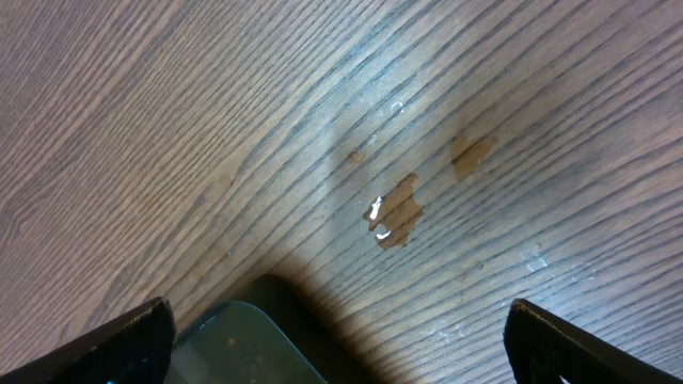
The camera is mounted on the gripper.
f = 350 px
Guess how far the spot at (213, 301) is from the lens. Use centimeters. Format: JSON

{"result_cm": 25.0}

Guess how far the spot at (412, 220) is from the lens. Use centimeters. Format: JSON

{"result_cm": 20.0}

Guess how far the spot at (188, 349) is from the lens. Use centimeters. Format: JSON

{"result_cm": 26.2}

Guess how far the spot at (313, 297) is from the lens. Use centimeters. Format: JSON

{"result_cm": 22.9}

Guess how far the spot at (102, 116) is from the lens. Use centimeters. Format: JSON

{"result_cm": 23.0}

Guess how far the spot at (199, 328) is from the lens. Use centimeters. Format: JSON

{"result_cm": 24.0}

